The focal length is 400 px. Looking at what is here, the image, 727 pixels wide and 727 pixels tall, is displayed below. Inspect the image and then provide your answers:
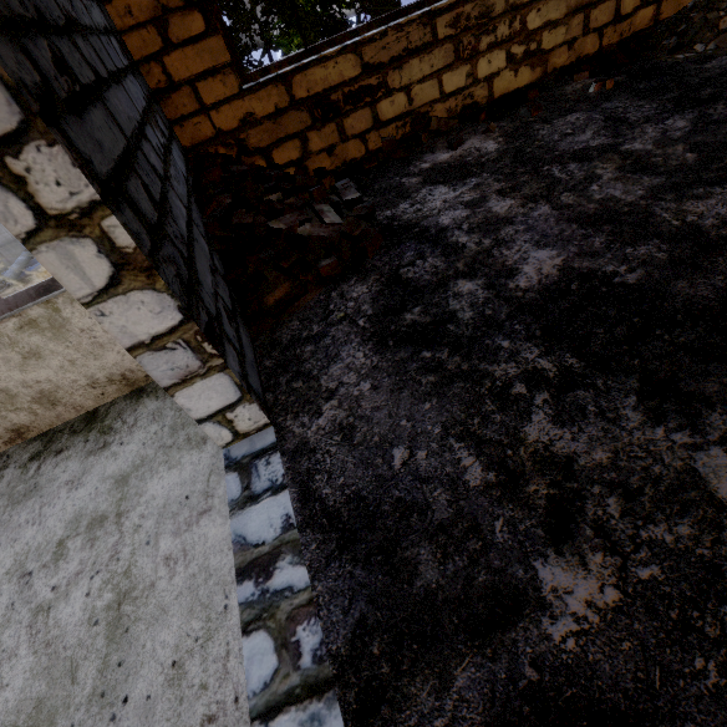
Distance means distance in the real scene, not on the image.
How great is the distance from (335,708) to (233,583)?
618 mm

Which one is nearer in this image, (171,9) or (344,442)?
(344,442)

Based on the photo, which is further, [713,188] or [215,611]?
[713,188]

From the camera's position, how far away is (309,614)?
150 cm

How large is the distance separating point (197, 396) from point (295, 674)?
3.89 ft

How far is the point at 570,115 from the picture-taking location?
3.86 metres

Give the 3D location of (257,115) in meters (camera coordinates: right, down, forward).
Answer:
(-1.10, -2.57, 4.05)

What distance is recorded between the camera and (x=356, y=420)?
206 centimetres

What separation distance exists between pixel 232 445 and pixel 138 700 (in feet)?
3.49

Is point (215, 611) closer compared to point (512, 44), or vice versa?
point (215, 611)

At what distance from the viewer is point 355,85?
13.7 feet

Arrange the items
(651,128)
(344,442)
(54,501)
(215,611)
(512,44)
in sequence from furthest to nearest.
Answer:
1. (512,44)
2. (651,128)
3. (54,501)
4. (344,442)
5. (215,611)

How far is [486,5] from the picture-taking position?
4.15 meters

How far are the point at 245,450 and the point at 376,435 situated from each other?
72 cm

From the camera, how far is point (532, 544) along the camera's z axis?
1455 millimetres

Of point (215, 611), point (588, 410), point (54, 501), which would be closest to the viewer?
point (215, 611)

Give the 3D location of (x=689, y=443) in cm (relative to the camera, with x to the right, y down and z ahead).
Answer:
(124, 30, 154)

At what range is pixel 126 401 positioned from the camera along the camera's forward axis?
2733mm

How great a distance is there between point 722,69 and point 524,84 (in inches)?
74.6

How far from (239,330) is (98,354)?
0.95 metres

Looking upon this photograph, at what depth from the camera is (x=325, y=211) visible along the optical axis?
3.45 metres

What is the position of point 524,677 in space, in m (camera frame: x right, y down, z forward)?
(0.48, 0.94, 1.22)

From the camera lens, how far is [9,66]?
1.07 m
